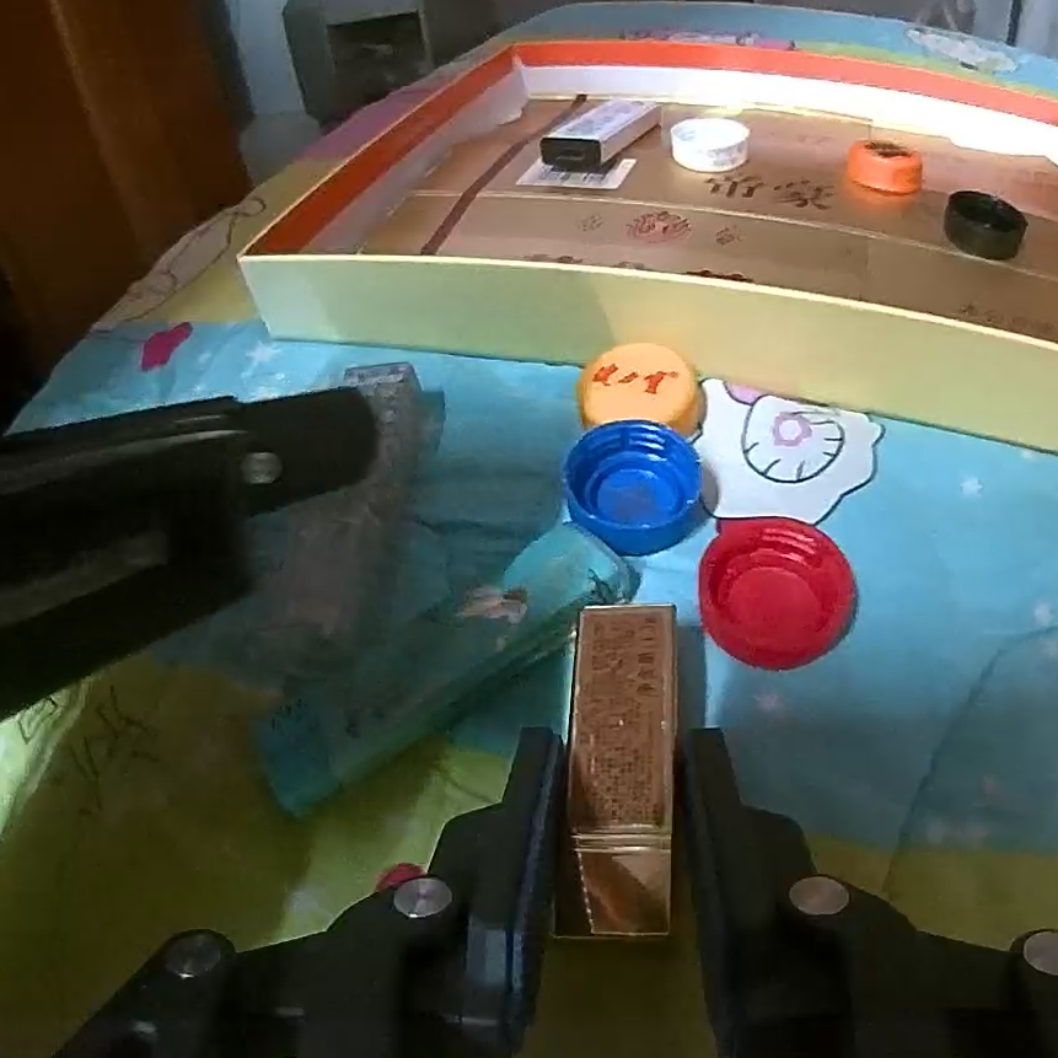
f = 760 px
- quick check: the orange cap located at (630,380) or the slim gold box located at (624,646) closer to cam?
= slim gold box
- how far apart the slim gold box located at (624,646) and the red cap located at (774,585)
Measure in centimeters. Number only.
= 3.7
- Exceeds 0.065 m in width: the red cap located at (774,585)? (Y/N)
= N
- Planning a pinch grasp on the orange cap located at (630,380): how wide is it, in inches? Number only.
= 1.1
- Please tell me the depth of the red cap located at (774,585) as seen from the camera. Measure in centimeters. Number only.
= 15.1
